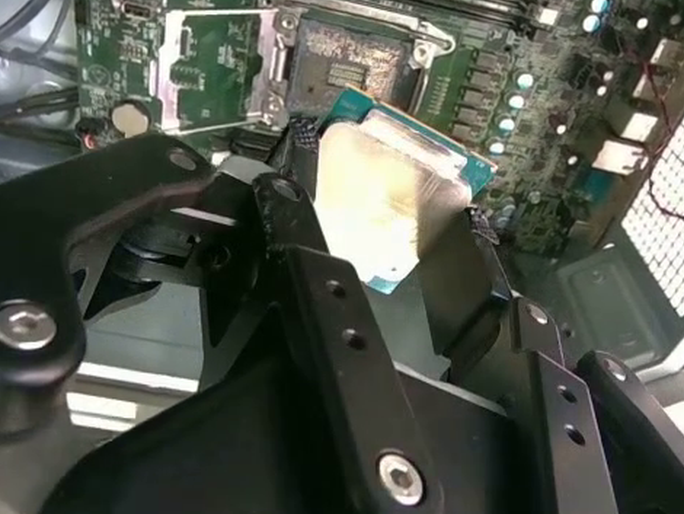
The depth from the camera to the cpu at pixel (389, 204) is 14.9 cm.
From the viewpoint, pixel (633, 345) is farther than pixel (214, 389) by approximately 19.3 cm.
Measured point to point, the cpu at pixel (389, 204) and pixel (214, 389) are 8.7 cm apart.
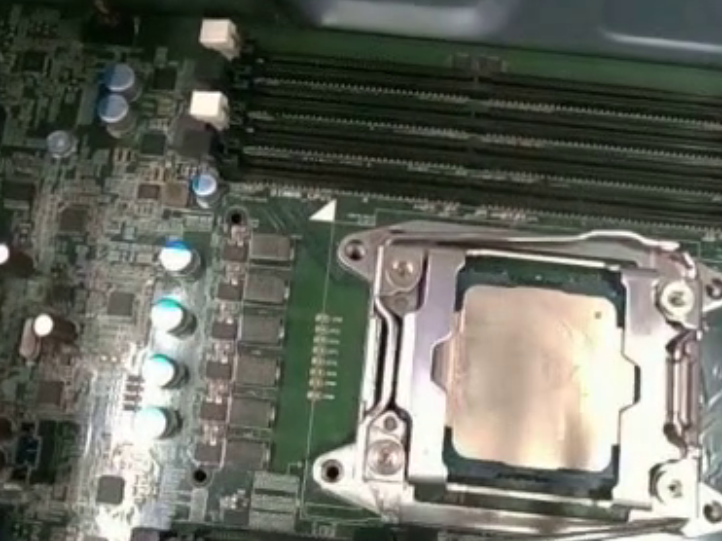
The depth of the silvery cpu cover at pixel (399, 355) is 19.1 cm.
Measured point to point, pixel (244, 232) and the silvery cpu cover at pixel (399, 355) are 5.1 cm apart.
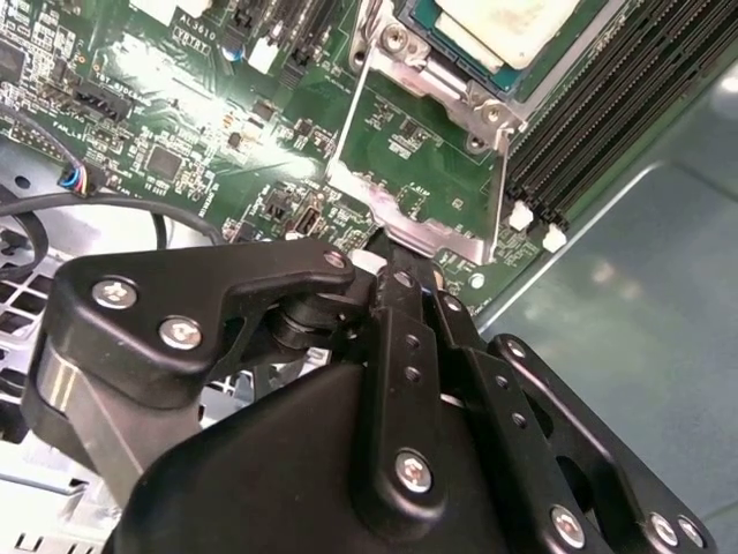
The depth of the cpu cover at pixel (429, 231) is 15.9 cm.
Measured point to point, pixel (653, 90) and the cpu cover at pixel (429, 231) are 10.6 cm apart.
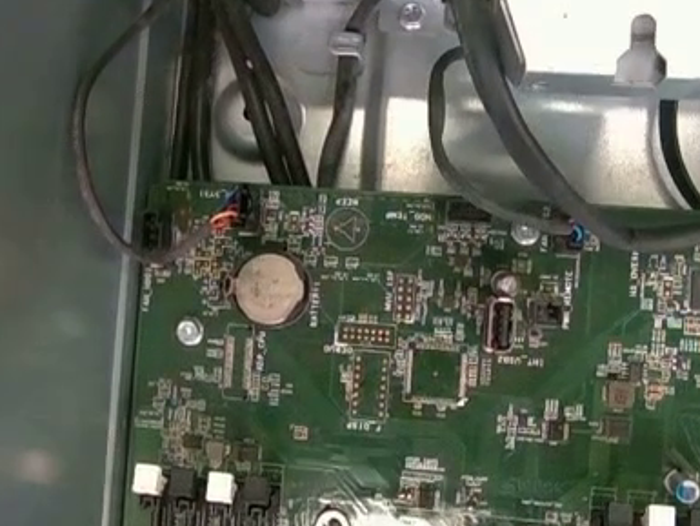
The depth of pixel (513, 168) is 21.6 cm.
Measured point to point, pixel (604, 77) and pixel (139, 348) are 15.0 cm apart.
